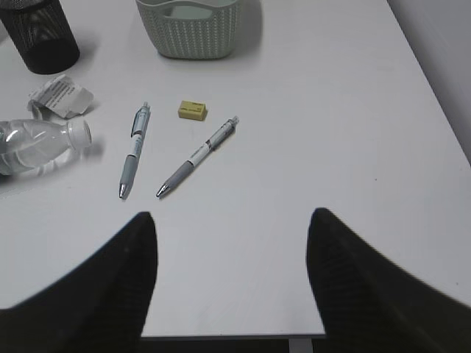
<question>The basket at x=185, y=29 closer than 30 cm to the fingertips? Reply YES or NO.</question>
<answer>NO.</answer>
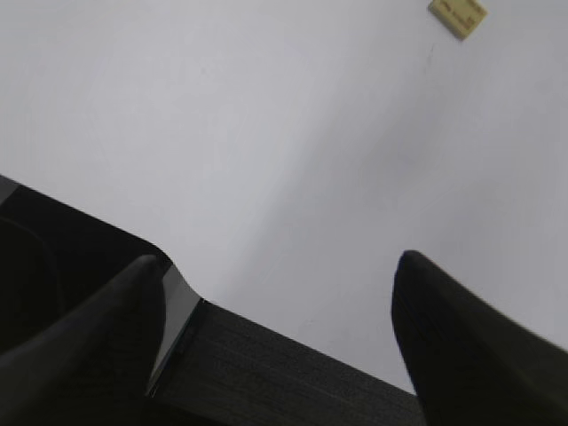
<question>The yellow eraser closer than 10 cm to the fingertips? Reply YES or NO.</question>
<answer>NO.</answer>
